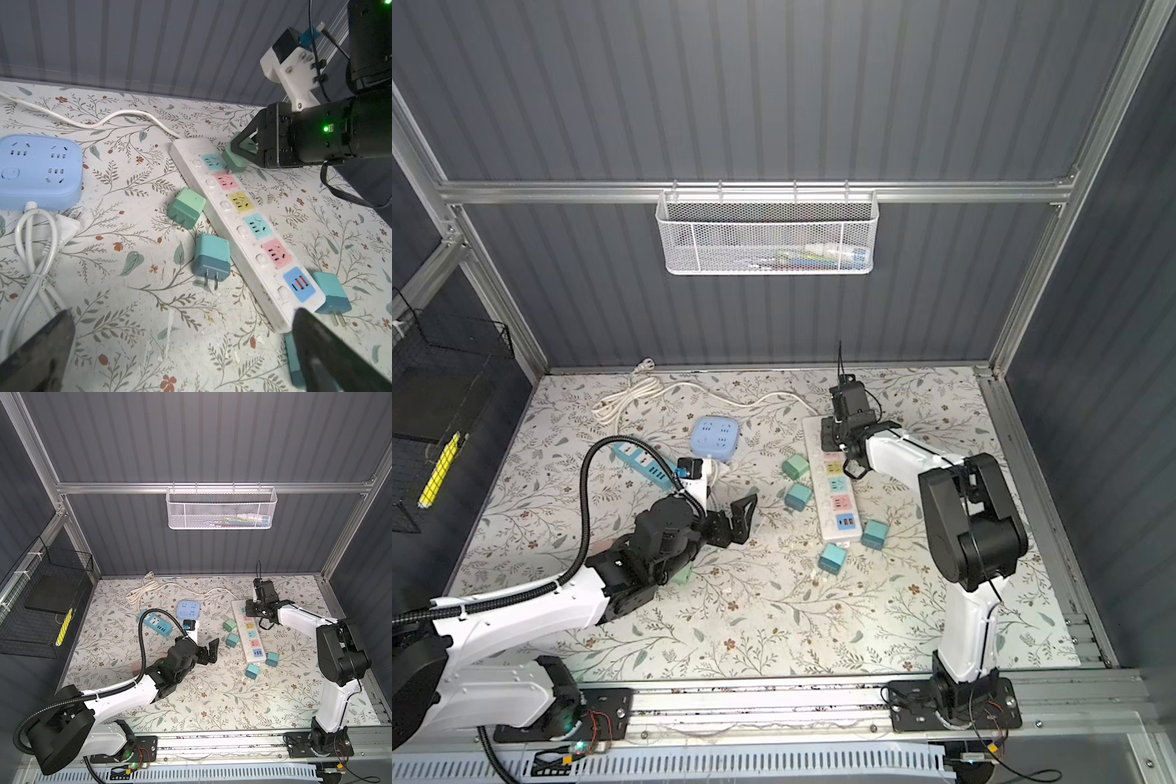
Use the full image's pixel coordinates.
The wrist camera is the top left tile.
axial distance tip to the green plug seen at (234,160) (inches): 10.5
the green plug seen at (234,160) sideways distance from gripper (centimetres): right 8.5
